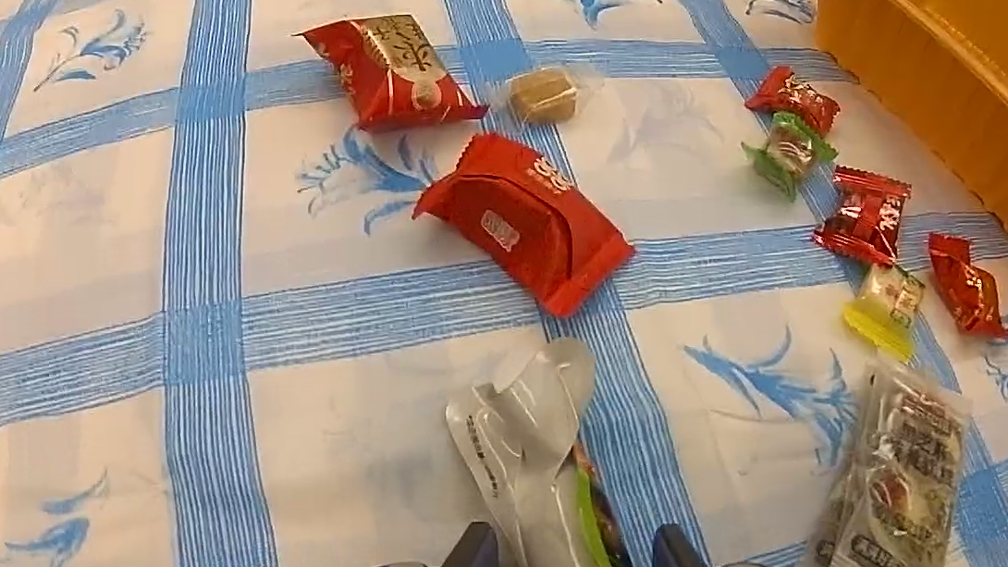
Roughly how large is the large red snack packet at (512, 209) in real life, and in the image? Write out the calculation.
Real size ≈ 5.7 cm
Edges: (454, 168), (605, 276)
Size in the image = sqrt((605 - 454)^2 + (276 - 168)^2) = 186 px
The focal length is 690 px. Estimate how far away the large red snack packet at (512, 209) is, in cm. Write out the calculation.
Distance = focal length * real size / size in the image = 690 * 5.7 / 186 = 21.1 cm
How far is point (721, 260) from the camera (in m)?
0.236
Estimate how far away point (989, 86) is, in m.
0.233
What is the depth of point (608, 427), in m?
0.198
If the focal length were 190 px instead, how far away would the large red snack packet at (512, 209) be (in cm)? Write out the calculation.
Distance = focal length * real size / size in the image = 190 * 5.7 / 186 = 5.8 cm
